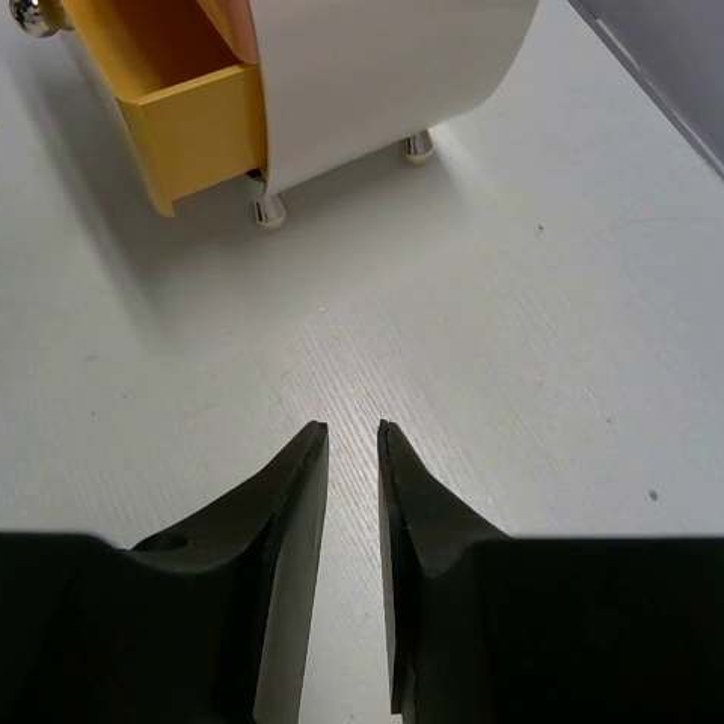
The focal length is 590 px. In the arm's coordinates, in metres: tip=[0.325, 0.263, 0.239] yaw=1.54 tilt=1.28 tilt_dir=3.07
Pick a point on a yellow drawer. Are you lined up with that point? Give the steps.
Yellow drawer: pixel (187, 98)
Going straight down, the gripper lands at: (322, 537)
Error right in the image ≈ -0.069 m
Error up in the image ≈ 0.159 m
Image right, in the arm's axes = (cos(yaw), sin(yaw)) = (cos(1.54), sin(1.54)) = (0.031, 1.000)
Image up, in the arm's axes = (-sin(yaw), cos(yaw)) = (-1.000, 0.031)
Move = error right × image right + error up × image up = -0.069 × (0.031, 1.000) + 0.159 × (-1.000, 0.031) = (-0.161, -0.064) m
New position = tip + move = (0.325, 0.263) + (-0.161, -0.064) = (0.164, 0.199) m
Distance to move = √((-0.161)² + (-0.064)²) = 0.173 m
Lined up (within 0.02 m)? 0.173 ≥ 0.02, so no
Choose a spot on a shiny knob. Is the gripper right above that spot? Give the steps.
Shiny knob: pixel (33, 21)
Going straight down, the gripper lands at: (322, 537)
Error right in the image ≈ -0.157 m
Error up in the image ≈ 0.227 m
Image right, in the arm's axes = (cos(yaw), sin(yaw)) = (cos(1.54), sin(1.54)) = (0.031, 1.000)
Image up, in the arm's axes = (-sin(yaw), cos(yaw)) = (-1.000, 0.031)
Move = error right × image right + error up × image up = -0.157 × (0.031, 1.000) + 0.227 × (-1.000, 0.031) = (-0.232, -0.150) m
New position = tip + move = (0.325, 0.263) + (-0.232, -0.150) = (0.093, 0.113) m
Distance to move = √((-0.232)² + (-0.150)²) = 0.276 m
Lined up (within 0.02 m)? 0.276 ≥ 0.02, so no
